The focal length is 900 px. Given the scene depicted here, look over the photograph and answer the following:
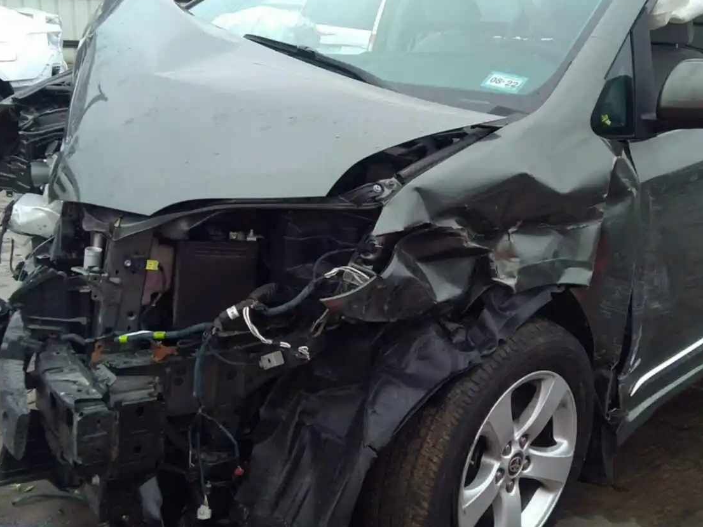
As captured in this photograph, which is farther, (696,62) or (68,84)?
(68,84)

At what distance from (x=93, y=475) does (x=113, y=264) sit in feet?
1.70

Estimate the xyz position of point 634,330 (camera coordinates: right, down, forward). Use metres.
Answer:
(0.85, 0.20, 2.65)

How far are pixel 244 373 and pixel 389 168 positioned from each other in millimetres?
613

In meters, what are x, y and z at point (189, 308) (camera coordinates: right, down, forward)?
(-0.40, 0.11, 2.24)

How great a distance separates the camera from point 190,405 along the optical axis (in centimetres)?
205

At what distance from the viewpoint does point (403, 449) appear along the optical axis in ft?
7.20

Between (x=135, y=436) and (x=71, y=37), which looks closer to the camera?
(x=135, y=436)

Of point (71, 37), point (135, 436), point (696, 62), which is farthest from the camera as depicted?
point (71, 37)

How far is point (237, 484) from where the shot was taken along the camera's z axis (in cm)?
220

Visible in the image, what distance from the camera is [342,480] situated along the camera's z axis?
2.08 m

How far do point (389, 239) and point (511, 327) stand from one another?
1.41 feet

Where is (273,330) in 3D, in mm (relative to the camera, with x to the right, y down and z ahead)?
(-178, 152, 2063)

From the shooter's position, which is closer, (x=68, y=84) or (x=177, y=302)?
(x=177, y=302)

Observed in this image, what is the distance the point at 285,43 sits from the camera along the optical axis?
299cm

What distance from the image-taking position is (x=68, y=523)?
2.87m

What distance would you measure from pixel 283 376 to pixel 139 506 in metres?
0.44

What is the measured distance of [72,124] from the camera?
2.53 m

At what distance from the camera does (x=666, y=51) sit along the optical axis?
288 cm

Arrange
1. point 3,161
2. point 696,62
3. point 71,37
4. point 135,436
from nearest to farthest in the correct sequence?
point 135,436
point 696,62
point 3,161
point 71,37

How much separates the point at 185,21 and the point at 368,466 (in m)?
1.51

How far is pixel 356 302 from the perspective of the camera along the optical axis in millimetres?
1957

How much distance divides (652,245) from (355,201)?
1001mm
